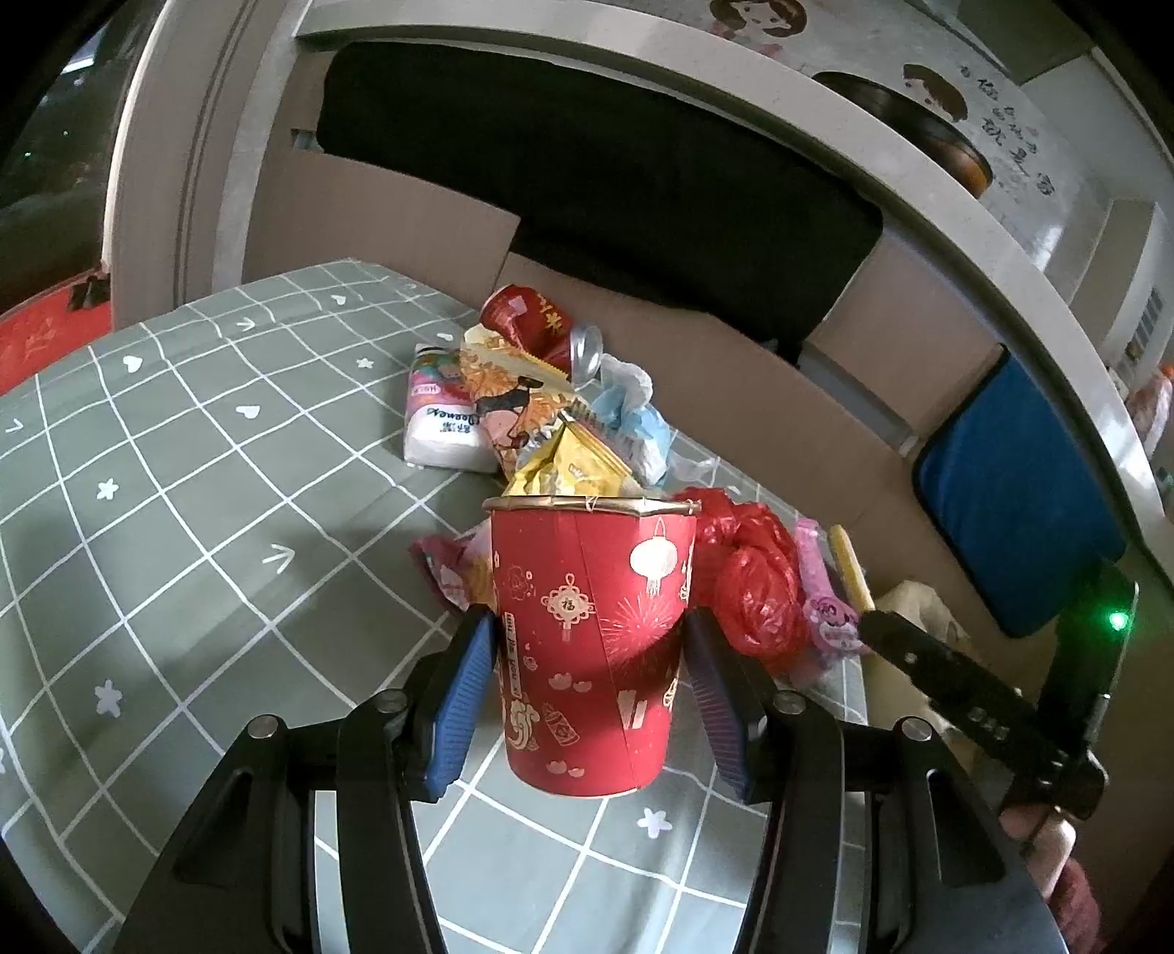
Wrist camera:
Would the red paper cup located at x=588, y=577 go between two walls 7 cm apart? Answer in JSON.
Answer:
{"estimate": true}
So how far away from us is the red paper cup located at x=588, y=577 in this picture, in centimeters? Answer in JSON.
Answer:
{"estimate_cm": 9.7}
